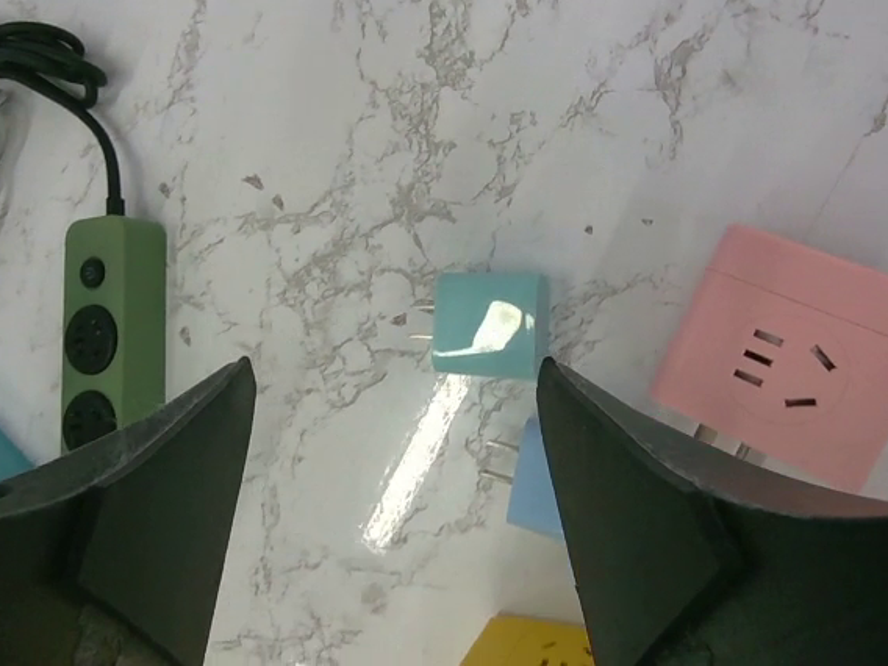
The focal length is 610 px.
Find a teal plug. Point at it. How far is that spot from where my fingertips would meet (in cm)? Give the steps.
Where the fingertips would meet: pixel (394, 377), depth: about 14.9 cm
Teal plug: pixel (490, 315), depth: about 23.8 cm
Ahead = object depth - fingertip depth = 23.8 - 14.9 = 8.9 cm
Right of the fingertips: about 3.6 cm
Down from the fingertips: about -1.2 cm
Straight-line distance = sqrt(ahead^2 + right^2 + down^2) = sqrt(8.9^2 + 3.6^2 + (-1.2)^2) = 9.7 cm
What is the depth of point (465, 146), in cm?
27.8
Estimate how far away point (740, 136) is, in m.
0.233
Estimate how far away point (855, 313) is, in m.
0.165
